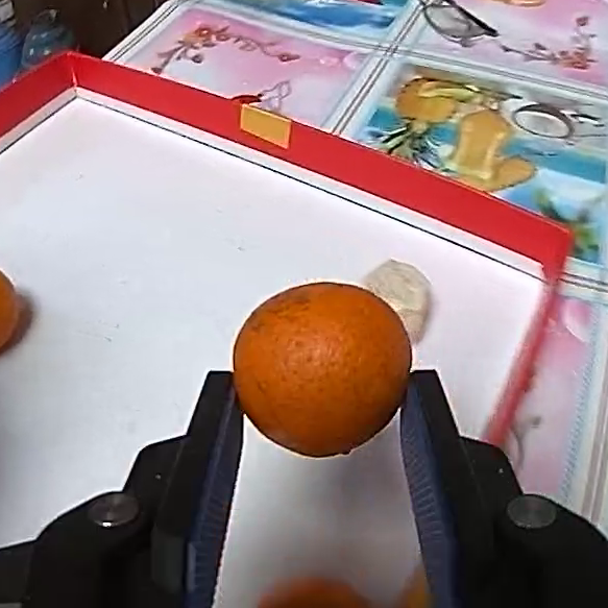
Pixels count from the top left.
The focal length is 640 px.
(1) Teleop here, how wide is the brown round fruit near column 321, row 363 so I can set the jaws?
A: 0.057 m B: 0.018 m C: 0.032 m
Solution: C
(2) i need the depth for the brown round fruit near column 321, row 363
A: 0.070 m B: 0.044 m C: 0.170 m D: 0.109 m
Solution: D
